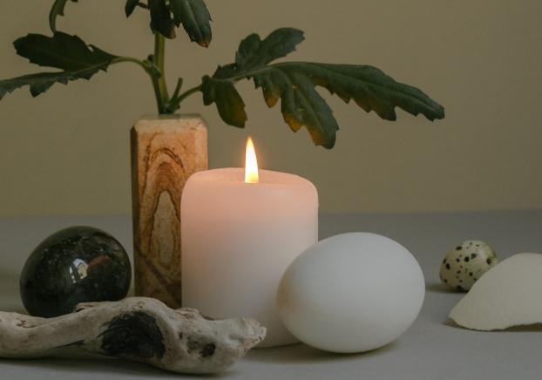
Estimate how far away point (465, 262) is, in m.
0.87
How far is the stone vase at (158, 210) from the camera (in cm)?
82.3
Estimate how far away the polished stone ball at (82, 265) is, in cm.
78.9
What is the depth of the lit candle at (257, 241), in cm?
77.2
